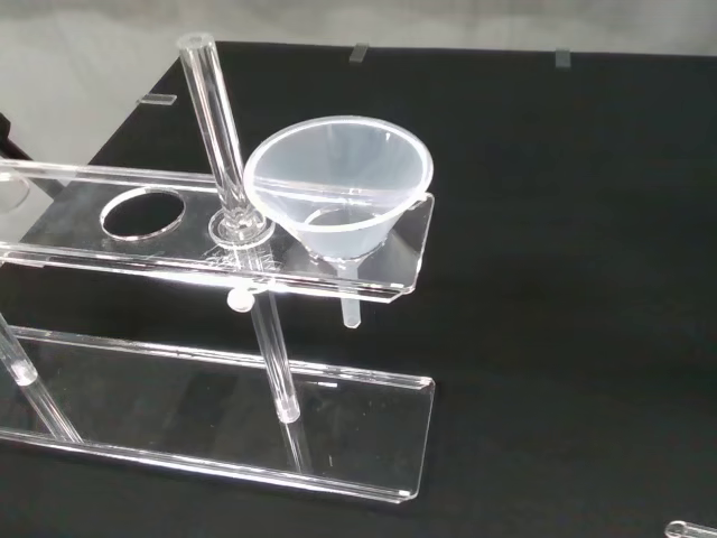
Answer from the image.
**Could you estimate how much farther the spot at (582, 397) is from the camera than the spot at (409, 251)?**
It's 6.0 in farther away.

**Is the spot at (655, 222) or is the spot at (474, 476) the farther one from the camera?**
That's the spot at (655, 222).

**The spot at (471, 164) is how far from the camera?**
Approximately 27.8 in.

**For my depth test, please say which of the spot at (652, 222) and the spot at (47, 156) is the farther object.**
Looks like the spot at (47, 156).

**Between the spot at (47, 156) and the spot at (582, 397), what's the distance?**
Roughly 56.1 in in a straight line.

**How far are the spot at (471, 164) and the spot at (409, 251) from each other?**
They're about 15.5 in apart.

